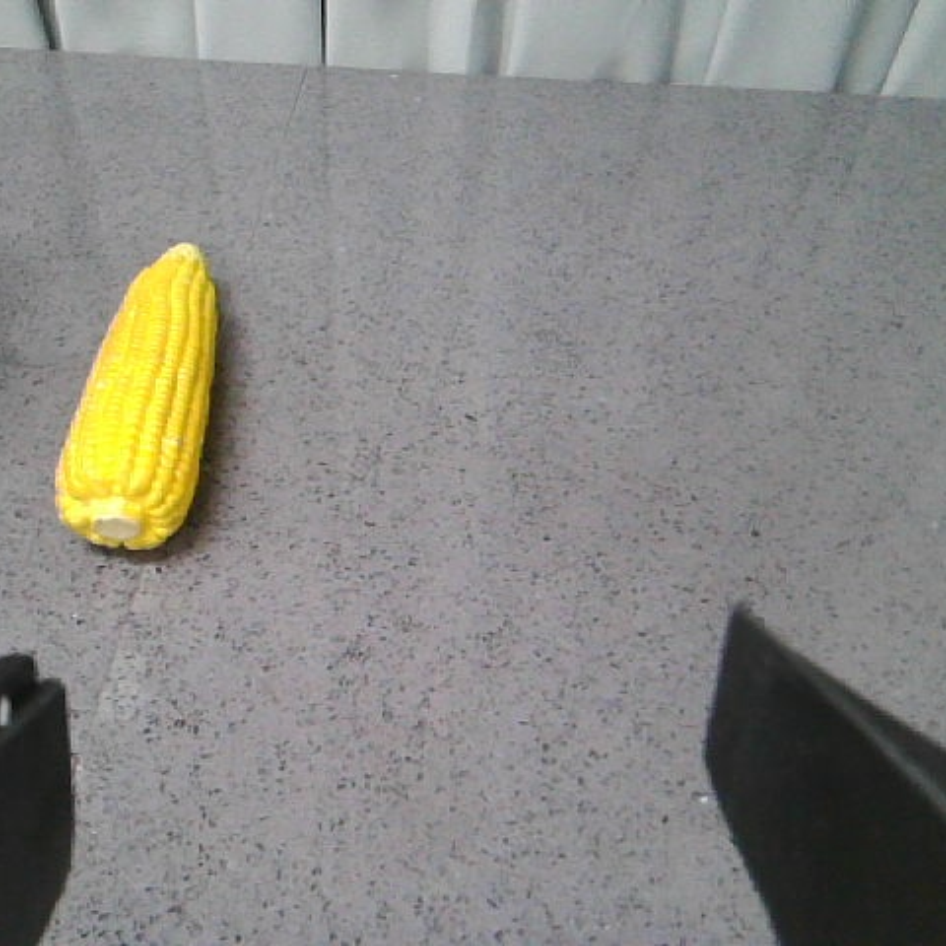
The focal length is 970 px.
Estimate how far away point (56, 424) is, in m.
0.427
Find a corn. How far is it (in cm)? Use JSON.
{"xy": [127, 473], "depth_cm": 34.8}
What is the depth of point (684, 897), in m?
0.288
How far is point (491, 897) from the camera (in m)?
0.287
